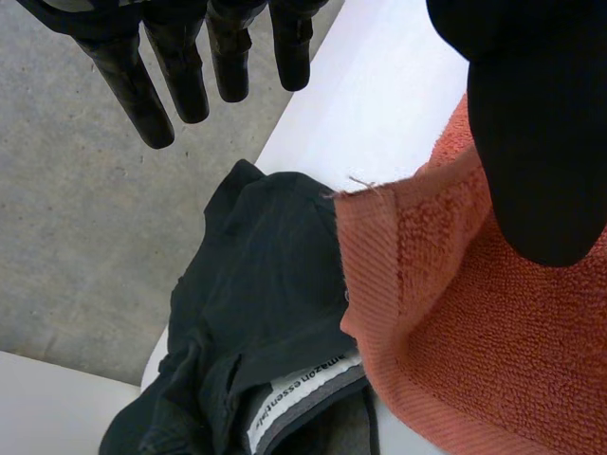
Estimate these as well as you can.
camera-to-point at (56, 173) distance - 0.50 m
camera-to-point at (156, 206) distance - 0.56 m
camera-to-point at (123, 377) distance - 0.58 m
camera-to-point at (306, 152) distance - 0.44 m
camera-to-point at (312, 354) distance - 0.19 m
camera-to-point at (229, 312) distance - 0.37 m
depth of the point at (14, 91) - 0.47 m
